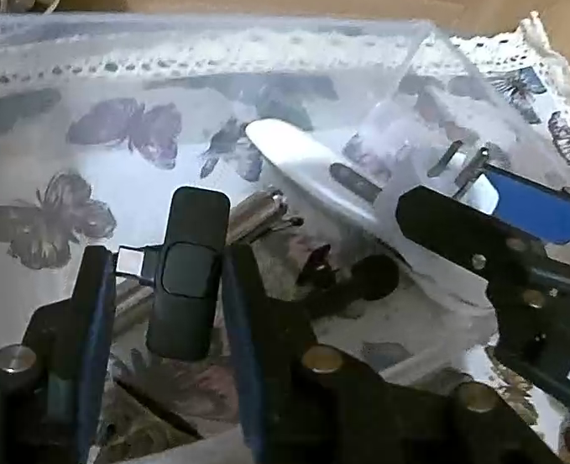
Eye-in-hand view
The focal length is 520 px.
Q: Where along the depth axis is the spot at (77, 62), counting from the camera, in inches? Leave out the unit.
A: 7.6
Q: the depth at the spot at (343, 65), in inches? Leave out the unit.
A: 10.3
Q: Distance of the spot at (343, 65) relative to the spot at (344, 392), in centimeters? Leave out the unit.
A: 21.6
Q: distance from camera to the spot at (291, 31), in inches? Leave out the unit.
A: 8.7
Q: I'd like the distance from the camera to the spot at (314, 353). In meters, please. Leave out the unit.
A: 0.087
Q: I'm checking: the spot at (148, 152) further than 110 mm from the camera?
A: yes
